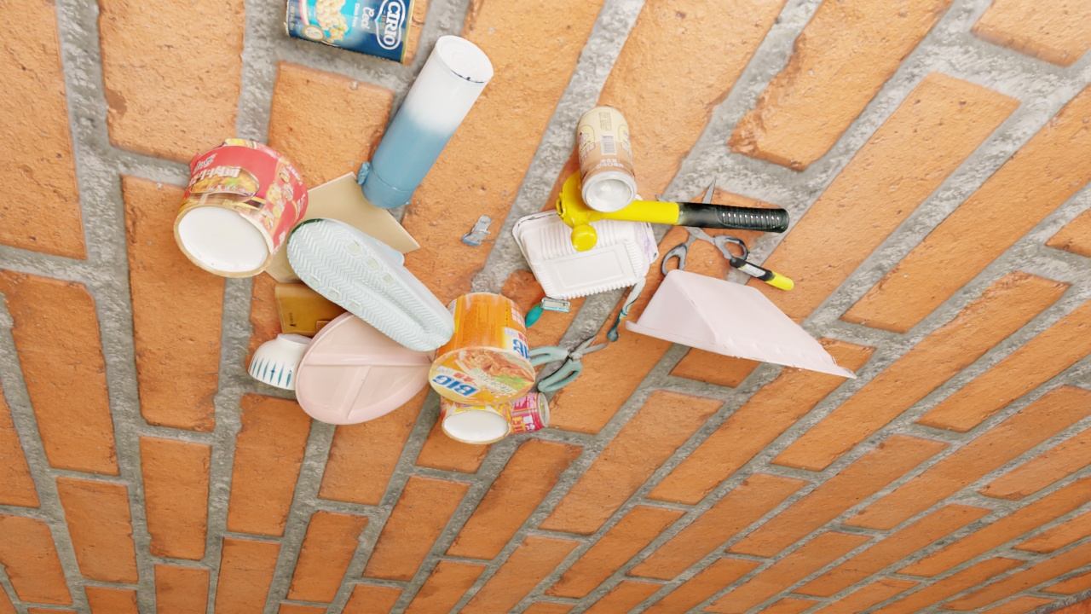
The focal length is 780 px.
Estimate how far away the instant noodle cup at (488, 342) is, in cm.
112.7
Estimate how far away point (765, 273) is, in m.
1.067
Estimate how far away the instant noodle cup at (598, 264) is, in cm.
101.7
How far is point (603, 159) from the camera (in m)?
0.823
